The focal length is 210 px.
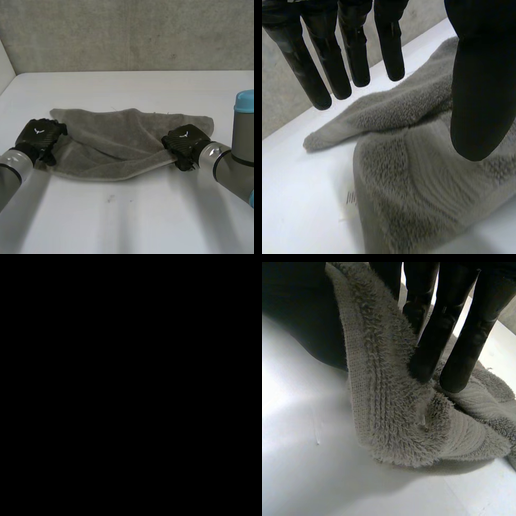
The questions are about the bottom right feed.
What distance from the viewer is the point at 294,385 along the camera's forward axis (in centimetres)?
23.1

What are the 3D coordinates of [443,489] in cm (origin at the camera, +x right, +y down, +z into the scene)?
(5.8, 10.7, 22.1)

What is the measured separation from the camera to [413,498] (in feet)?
0.681

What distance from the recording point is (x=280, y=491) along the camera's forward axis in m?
0.179

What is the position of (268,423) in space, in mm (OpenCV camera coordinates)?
(-118, 34, 204)

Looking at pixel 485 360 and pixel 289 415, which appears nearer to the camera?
pixel 289 415

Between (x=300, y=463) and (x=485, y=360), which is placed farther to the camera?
(x=485, y=360)

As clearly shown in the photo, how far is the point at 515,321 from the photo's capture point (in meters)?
0.575

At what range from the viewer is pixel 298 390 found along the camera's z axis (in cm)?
23.0

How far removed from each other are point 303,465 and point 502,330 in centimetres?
58.0

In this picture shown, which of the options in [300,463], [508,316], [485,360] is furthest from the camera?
[508,316]

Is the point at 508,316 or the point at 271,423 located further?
the point at 508,316

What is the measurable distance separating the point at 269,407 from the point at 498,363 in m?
0.401

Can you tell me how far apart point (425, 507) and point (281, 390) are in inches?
7.54

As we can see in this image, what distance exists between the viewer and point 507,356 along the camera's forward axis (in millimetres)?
448

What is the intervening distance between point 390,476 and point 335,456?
0.059 m

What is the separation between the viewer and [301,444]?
0.665 feet

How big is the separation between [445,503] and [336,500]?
4.36 inches

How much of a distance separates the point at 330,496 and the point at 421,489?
9.0 centimetres

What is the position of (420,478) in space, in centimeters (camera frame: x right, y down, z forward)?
(3.3, 9.5, 22.1)

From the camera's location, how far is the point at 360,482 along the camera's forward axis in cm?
20.1

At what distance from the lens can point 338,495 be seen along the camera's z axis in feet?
0.623

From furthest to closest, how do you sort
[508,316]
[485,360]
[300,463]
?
[508,316] → [485,360] → [300,463]
